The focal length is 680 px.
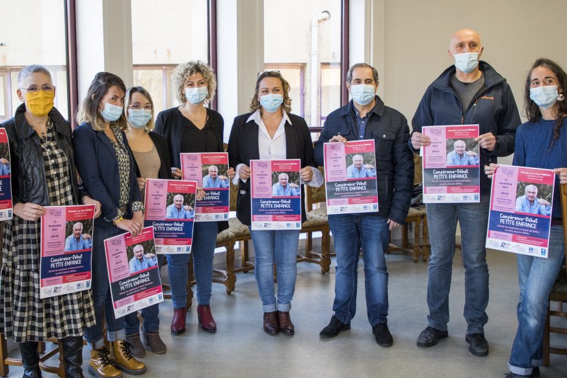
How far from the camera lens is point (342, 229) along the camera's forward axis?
3918 mm

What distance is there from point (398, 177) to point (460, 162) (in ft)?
1.31

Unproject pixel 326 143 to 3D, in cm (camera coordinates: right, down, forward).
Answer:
(24, -25, 379)

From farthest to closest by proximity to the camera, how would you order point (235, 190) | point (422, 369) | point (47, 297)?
point (235, 190), point (422, 369), point (47, 297)

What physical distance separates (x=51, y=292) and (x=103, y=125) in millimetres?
831

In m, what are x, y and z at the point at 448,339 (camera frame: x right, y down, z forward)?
(0.98, 0.90, 4.05)

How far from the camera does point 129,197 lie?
3.42m

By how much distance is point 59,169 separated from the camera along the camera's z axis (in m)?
2.99

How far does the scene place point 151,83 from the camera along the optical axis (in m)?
5.48

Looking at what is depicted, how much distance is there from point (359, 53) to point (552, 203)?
3761mm

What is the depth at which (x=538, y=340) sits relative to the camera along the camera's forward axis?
10.6ft

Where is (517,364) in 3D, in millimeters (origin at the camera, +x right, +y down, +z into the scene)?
(1137, 852, 3316)

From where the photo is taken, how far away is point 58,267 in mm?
2966

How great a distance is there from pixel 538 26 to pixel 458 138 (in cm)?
393

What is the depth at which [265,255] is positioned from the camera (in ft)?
13.2

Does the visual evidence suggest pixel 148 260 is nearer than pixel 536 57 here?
Yes

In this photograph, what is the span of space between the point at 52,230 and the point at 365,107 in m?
1.85

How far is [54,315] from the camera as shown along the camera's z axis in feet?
10.0

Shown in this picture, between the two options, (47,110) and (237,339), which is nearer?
(47,110)

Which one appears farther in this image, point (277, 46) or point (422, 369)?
point (277, 46)

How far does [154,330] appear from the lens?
3.87 m

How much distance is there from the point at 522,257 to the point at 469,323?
0.69m

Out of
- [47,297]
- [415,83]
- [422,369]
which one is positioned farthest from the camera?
[415,83]
